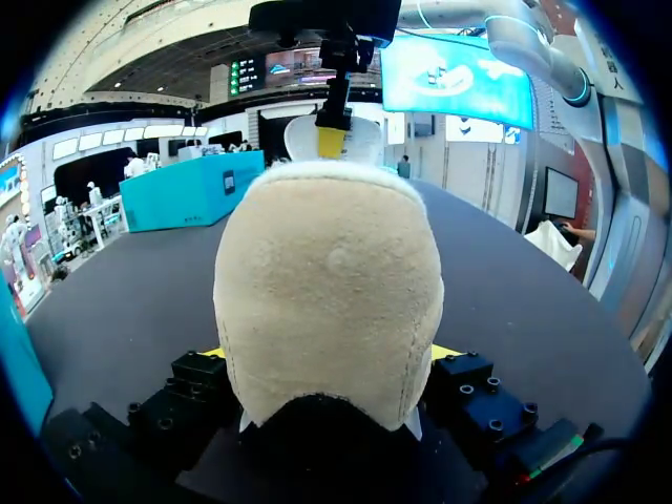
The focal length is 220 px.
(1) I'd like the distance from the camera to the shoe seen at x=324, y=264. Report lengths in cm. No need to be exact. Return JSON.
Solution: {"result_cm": 5}
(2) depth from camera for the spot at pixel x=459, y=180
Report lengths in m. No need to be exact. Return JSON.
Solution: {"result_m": 3.85}
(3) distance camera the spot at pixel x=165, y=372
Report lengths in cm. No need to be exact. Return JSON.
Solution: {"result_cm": 11}
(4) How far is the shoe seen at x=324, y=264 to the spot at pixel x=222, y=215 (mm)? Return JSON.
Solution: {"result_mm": 461}
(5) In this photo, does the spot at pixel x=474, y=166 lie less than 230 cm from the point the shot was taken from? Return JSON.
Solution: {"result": false}
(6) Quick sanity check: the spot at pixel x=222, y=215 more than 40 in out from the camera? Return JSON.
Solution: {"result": false}
